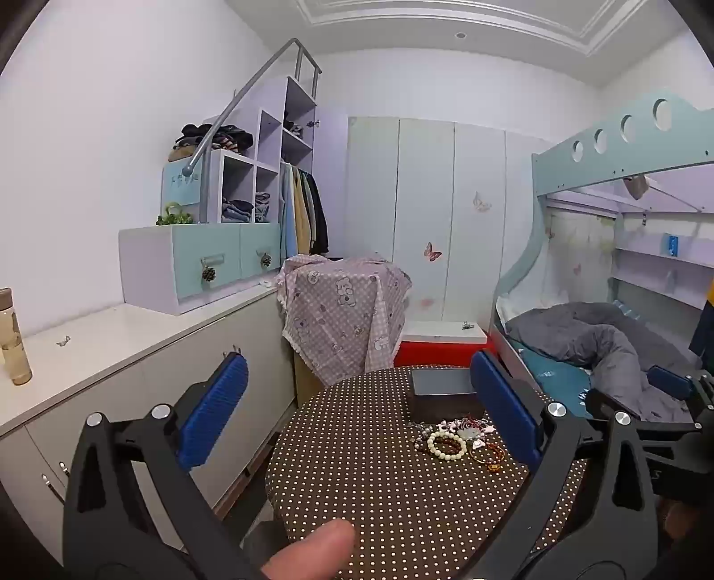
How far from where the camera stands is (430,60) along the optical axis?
160.5cm

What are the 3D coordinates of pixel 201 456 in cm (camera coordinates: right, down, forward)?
(-5.1, 5.9, 6.5)

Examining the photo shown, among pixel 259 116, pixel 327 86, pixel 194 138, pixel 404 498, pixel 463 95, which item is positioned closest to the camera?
pixel 404 498

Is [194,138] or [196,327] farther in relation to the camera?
[194,138]

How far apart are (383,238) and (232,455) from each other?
62.56 inches

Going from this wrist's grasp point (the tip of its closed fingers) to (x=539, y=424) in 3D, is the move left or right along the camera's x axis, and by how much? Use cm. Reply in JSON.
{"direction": "right", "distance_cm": 5.4}

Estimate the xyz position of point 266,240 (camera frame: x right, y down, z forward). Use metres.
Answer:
(-0.440, -0.173, 1.272)

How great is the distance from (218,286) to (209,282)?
6.2cm

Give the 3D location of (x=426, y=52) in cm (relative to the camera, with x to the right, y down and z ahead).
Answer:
(54.3, -176.3, 159.4)

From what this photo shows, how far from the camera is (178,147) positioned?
0.91 meters

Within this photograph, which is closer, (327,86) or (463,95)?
(463,95)

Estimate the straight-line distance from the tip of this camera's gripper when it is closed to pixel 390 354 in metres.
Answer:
1.13

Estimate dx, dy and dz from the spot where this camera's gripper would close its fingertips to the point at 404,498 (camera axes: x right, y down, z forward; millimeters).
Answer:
(62, 259, 141)

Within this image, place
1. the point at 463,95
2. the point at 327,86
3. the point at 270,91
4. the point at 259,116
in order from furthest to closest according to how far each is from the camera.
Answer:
the point at 327,86, the point at 463,95, the point at 270,91, the point at 259,116

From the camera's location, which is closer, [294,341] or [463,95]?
[294,341]

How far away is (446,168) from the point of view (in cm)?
174.5

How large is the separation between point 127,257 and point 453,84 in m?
2.26

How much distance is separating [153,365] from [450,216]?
1.83 metres

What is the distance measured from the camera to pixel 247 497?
82.5cm

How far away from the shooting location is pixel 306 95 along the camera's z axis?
1516mm

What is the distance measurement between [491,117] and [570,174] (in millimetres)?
801

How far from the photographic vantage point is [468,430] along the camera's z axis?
400 mm

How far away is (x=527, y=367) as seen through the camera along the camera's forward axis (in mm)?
1146

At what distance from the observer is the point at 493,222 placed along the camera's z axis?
1744 mm

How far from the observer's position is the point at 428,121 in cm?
170.3

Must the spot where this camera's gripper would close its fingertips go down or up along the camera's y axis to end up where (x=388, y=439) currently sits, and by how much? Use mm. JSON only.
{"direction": "down", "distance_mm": 239}

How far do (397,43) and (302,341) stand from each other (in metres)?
2.29
